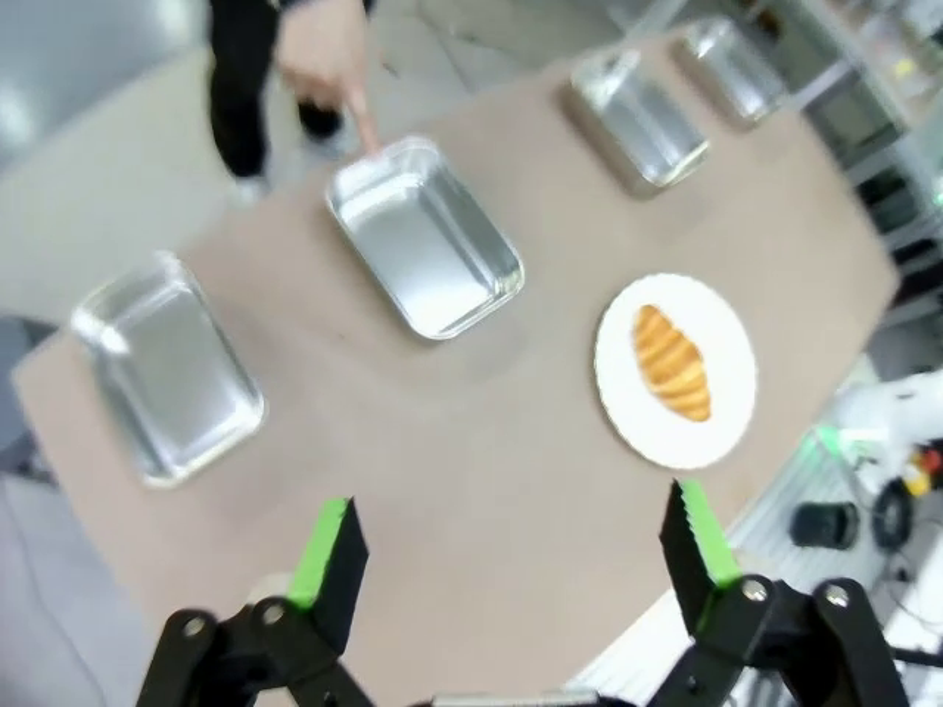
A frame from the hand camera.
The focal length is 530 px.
Input: Longest side of the bread @ (669, 360) — how long, in mm? Roughly is fine. Tell me briefly.
Output: About 131 mm, I think.
